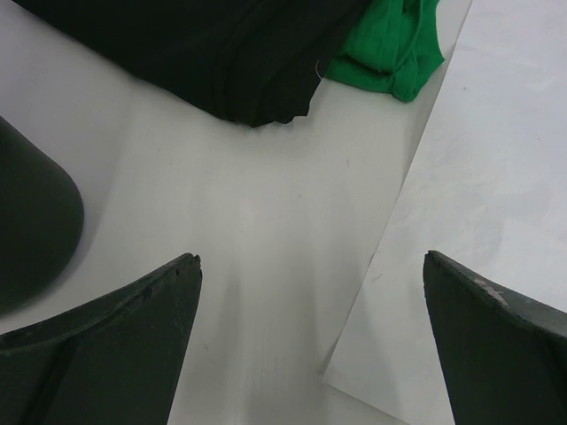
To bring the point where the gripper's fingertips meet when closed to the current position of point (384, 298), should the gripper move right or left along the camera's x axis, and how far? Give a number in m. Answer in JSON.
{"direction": "right", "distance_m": 0.041}

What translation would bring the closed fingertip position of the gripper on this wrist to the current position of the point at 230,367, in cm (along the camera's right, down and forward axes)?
(-3.5, 5.4, 3.2)

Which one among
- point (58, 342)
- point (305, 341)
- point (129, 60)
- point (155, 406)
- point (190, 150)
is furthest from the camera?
point (129, 60)

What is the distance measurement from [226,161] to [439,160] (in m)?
0.130

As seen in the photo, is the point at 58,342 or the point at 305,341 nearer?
the point at 58,342

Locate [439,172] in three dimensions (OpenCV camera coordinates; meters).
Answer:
(0.094, -0.024, 0.224)

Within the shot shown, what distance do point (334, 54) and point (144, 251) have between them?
0.521 ft

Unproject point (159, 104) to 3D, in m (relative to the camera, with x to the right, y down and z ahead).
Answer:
(-0.080, -0.071, 0.257)

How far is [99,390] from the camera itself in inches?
3.22

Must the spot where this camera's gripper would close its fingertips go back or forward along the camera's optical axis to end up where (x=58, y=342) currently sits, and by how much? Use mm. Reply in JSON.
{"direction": "back", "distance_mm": 76}

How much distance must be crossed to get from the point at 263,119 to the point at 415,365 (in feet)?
0.521

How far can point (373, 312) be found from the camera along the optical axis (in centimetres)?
18.9

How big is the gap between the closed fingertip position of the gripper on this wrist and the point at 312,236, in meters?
0.061

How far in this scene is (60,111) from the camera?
25.5 cm

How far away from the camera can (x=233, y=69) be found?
22.1cm

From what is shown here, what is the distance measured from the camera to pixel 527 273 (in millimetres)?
193

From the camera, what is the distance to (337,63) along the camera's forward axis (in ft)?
0.835

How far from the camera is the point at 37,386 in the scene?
0.065m

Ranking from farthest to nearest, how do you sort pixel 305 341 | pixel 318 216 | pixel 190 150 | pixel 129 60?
pixel 129 60, pixel 190 150, pixel 318 216, pixel 305 341

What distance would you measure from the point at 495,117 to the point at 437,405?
18.2cm

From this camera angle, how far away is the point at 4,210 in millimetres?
164

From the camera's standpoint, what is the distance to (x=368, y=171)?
0.747ft

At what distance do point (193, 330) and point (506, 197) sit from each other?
7.39 inches

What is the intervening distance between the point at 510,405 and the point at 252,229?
0.153 metres

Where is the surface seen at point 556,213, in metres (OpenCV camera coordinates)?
(0.158, 0.001, 0.207)

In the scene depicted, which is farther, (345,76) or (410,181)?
(345,76)
